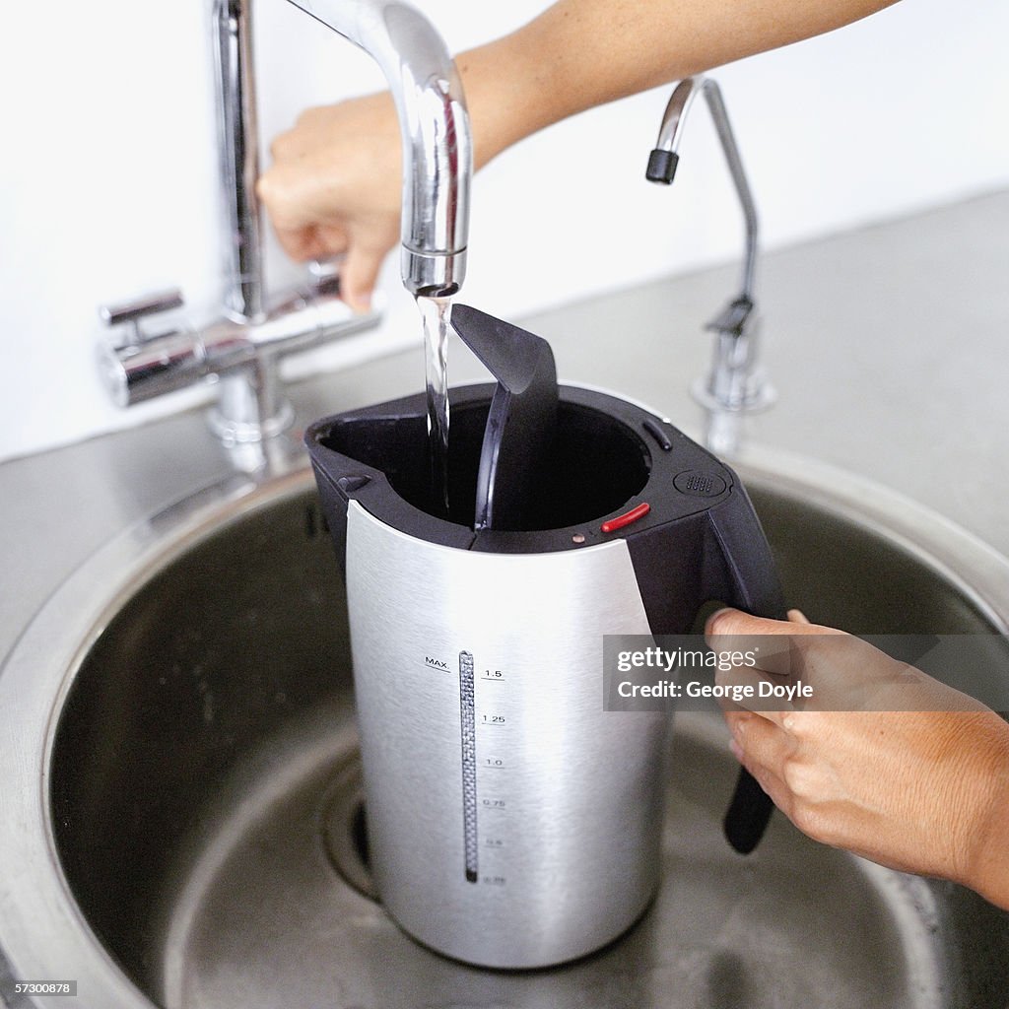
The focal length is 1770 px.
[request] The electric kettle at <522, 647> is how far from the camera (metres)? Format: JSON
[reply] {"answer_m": 0.736}
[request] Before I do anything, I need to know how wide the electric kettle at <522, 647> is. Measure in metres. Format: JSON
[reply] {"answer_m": 0.190}
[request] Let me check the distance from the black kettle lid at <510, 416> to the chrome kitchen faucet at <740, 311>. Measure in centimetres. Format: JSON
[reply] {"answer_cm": 33.8}
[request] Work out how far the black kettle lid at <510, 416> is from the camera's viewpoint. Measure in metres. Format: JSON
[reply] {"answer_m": 0.749}
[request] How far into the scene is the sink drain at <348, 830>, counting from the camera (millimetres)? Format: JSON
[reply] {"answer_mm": 984}
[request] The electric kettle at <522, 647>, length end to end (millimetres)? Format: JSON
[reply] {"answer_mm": 278}
